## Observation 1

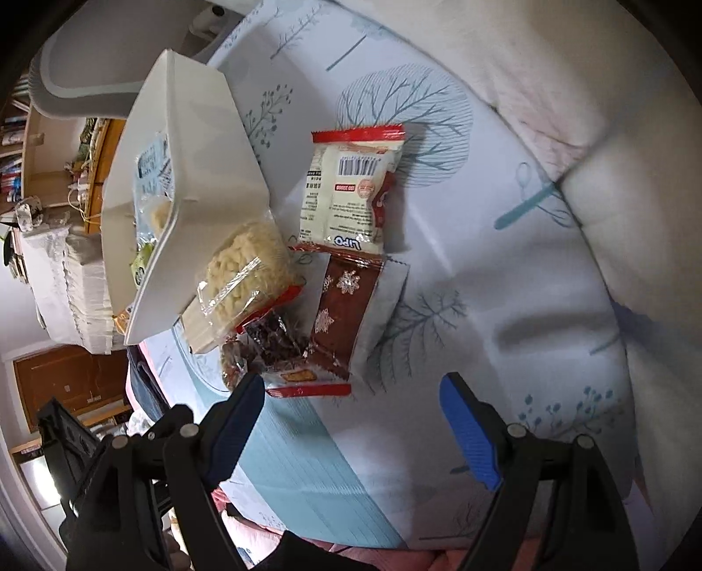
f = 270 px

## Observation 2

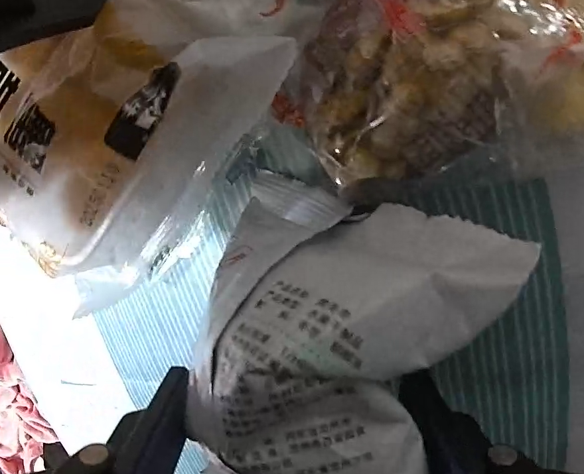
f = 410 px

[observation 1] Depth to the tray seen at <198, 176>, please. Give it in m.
The depth is 0.13m.

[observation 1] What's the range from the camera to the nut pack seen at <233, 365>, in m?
0.21m, roughly.

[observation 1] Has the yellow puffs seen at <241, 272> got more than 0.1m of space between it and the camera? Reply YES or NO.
YES

